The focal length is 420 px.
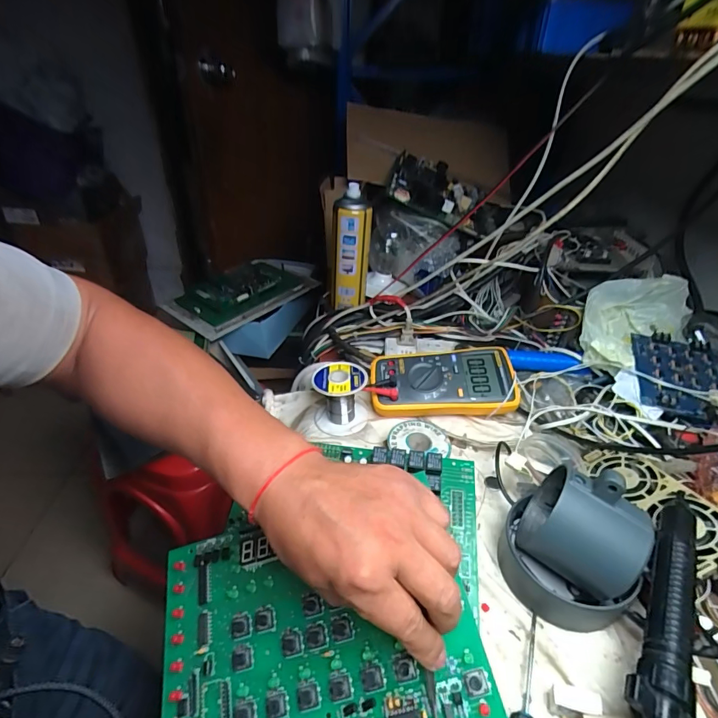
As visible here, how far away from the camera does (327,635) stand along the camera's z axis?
28.2 cm

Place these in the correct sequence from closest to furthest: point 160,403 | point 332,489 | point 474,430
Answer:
point 332,489 < point 160,403 < point 474,430

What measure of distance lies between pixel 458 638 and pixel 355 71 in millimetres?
1045

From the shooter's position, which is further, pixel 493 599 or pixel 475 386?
pixel 475 386

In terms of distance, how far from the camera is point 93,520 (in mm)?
1068

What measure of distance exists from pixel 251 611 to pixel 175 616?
60 millimetres

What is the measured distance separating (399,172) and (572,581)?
743mm

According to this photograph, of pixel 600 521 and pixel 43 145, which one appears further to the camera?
pixel 43 145

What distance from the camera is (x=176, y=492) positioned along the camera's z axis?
71.7 cm

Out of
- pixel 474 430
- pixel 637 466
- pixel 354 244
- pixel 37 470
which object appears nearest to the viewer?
pixel 637 466

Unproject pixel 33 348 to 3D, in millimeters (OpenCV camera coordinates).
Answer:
(-213, -7, 273)

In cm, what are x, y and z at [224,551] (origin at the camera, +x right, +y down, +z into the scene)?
(-10.6, 15.1, 32.7)

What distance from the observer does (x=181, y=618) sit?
1.016 ft

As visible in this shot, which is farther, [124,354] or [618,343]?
[618,343]

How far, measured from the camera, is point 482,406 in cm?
49.8

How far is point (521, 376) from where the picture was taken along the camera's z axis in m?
0.58

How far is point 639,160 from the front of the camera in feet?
2.25

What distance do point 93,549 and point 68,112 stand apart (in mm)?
1239

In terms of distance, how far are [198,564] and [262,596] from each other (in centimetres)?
5.9

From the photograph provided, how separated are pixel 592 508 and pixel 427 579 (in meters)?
0.17

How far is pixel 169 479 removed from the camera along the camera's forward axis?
2.348 feet

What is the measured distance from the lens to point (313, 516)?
240mm

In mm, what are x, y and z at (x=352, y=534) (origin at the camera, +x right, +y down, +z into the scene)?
(-3, 96, 227)
